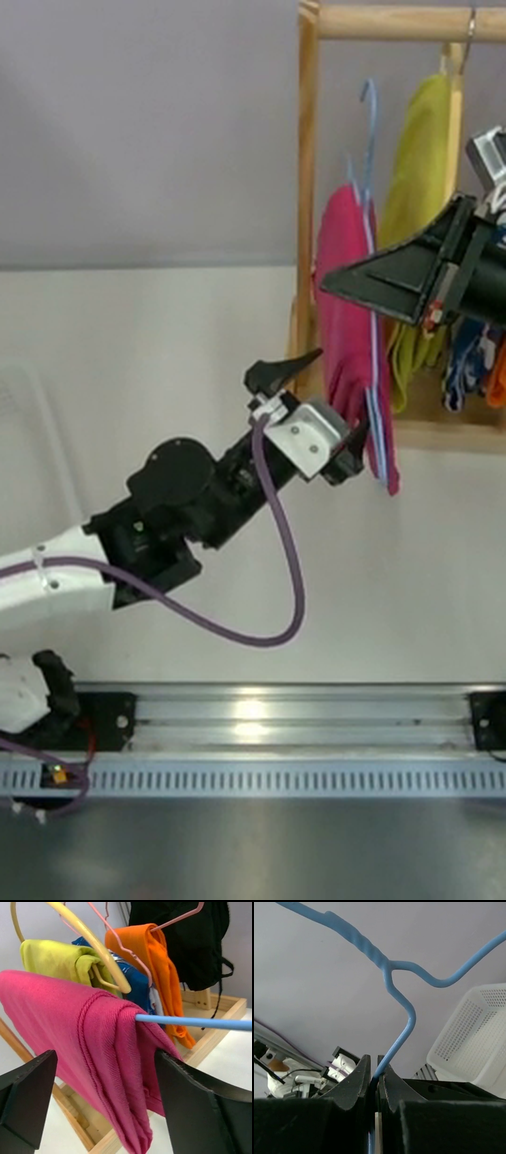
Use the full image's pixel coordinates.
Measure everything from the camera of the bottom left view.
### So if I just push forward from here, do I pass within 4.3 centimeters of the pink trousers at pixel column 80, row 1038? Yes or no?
yes

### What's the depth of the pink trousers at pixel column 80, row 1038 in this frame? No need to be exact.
14 centimeters

